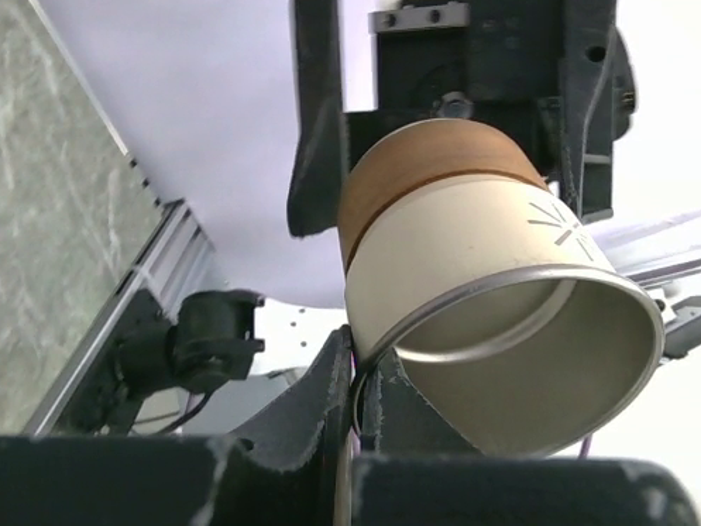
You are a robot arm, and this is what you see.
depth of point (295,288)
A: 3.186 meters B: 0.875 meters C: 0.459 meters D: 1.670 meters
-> B
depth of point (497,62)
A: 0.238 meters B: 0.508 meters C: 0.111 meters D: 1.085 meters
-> A
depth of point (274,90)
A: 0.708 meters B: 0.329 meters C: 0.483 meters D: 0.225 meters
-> A
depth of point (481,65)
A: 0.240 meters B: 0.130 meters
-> A
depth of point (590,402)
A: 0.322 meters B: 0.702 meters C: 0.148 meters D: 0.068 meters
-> C
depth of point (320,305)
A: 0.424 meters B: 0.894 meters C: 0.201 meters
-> B
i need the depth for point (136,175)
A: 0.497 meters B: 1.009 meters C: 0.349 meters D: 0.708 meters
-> D
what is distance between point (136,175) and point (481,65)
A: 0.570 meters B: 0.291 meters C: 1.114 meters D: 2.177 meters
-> A
